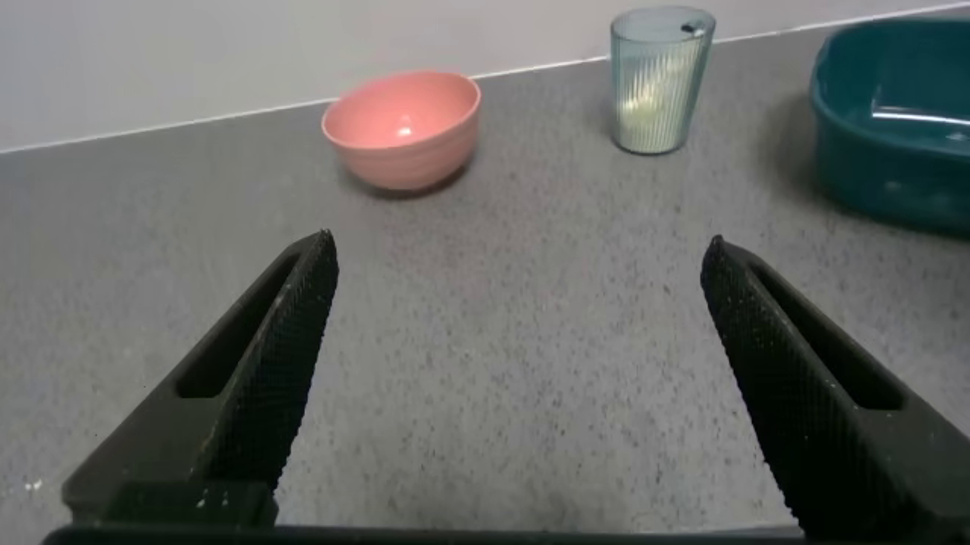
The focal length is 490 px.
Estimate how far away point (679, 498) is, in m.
0.247
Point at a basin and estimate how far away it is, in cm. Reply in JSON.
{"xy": [864, 112], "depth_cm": 43.6}
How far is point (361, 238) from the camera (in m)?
0.436
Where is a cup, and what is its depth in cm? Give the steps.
Location: (658, 79)
Endpoints: (613, 80), (700, 80)
Size in pixels = 700 - 613 = 87 px
Actual size ≈ 7.3 cm
Depth = focal length · actual size / size in pixels = 490 · 7.3 / 87 = 41.1 cm
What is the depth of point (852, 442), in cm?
7.1
